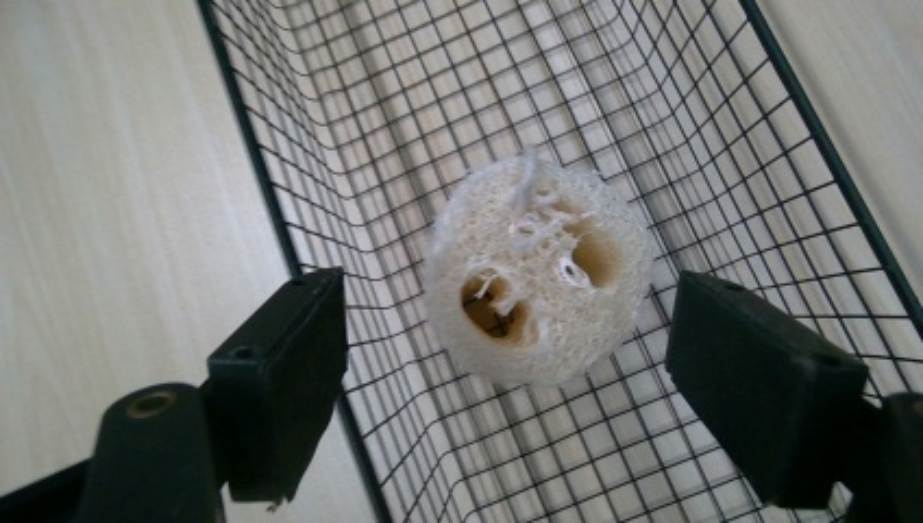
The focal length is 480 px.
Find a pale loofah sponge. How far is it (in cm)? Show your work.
Pixel: (536, 277)
Edges: (497, 382), (570, 170)
Span in pixels = √((570 - 497)² + (382 - 170)²) = 224 px
Physical span ≈ 5.9 cm
Depth = focal length × physical span / span in pixels = 480 × 5.9 / 224 = 12.6 cm
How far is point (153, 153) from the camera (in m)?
0.233
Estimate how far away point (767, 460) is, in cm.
7.0
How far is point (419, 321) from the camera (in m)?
0.208
